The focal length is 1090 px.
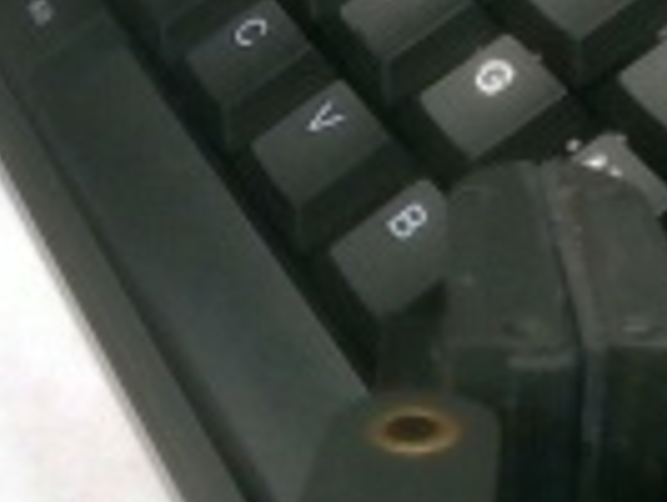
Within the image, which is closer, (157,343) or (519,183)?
(519,183)

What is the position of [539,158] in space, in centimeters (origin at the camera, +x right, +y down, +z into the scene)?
(2.4, -1.1, 12.3)

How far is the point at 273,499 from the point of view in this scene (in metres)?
0.106

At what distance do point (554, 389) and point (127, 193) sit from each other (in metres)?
0.081

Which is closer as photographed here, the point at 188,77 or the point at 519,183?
the point at 519,183

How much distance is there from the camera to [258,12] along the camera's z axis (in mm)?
144

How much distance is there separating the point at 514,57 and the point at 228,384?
0.050 meters

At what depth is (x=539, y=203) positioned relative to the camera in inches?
3.55

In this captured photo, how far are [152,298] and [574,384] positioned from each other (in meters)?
0.071

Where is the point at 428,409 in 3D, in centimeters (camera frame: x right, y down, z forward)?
(0.6, 1.0, 6.9)

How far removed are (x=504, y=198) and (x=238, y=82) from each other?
0.058 m

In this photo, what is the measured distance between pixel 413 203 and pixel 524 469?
55 mm

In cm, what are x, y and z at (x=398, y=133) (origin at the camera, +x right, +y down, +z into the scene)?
(0.8, -1.5, 13.5)

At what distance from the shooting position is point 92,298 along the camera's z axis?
0.139 m

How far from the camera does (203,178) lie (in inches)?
5.39

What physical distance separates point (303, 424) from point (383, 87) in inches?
1.76

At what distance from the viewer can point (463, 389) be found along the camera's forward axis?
7.3 centimetres

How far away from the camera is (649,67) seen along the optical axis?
0.121 m

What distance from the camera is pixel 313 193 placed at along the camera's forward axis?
129 millimetres

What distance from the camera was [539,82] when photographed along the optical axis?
12.5cm
